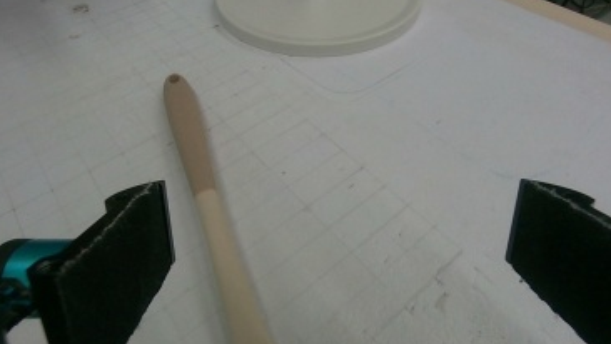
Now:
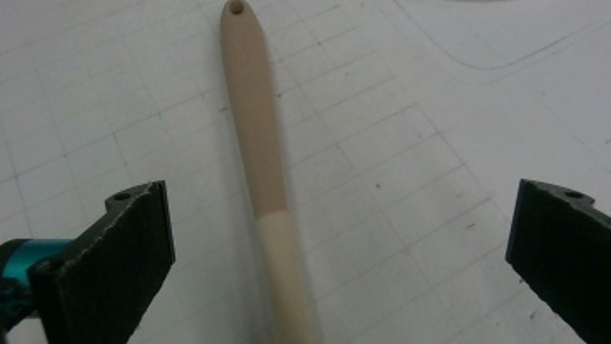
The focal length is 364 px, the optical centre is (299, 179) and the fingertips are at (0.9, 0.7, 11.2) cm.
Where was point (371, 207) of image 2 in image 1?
[280, 186]
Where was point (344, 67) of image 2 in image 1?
[254, 106]
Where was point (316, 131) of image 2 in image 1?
[237, 146]
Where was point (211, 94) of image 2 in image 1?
[160, 136]
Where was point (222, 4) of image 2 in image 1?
[164, 79]
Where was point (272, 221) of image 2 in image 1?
[206, 196]
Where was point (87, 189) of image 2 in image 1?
[71, 210]
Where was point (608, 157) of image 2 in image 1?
[439, 131]
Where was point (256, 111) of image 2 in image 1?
[191, 137]
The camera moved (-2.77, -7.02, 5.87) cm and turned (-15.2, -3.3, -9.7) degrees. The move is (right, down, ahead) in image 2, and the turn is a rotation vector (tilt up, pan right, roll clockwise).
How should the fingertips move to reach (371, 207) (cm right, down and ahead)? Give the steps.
Match in image 1: (280, 186)
Lens distortion: small
With the camera's turn undone = (280, 186) rotated by (15.2, 3.3, 9.7) degrees = (308, 86)
Parallax in y = 86 - 207 = -121 px
Pixels from centre = 86 - 179 = -93 px
Depth = (focal length * move down - pixels from centre * move ahead) / parallax = (364 * (-7.02) - (-93) * 5.87) / (-121) = (-2555.28 - (-545.91)) / (-121) = -2009.37 / (-121) = 16.6 cm
Right of the camera = (x - centre x) * depth / focal length = (371 - 299) * 16.6 / 364 = 3.3 cm
Down from the camera = (y - centre y) * depth / focal length = (207 - 179) * 16.6 / 364 = 1.3 cm
Offset = (right, down, depth) - fingertips = (3.3, 1.3, 16.6) - (0.9, 0.7, 11.2) = (2.4, 0.6, 5.4) cm
Between the fingers? no
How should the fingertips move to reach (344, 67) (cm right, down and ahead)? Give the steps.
Match in image 1: (254, 106)
Lens distortion: small
With the camera's turn undone = (254, 106) rotated by (15.2, 3.3, 9.7) degrees = (295, -7)
Parallax in y = -7 - 67 = -74 px
Pixels from centre = -7 - 179 = -186 px
Depth = (focal length * move down - pixels from centre * move ahead) / parallax = (364 * (-7.02) - (-186) * 5.87) / (-74) = (-2555.28 - (-1091.82)) / (-74) = -1463.46 / (-74) = 19.8 cm
Right of the camera = (x - centre x) * depth / focal length = (344 - 299) * 19.8 / 364 = 2.4 cm
Down from the camera = (y - centre y) * depth / focal length = (67 - 179) * 19.8 / 364 = -6.1 cm
Offset = (right, down, depth) - fingertips = (2.4, -6.1, 19.8) - (0.9, 0.7, 11.2) = (1.5, -6.8, 8.6) cm
Between the fingers? no
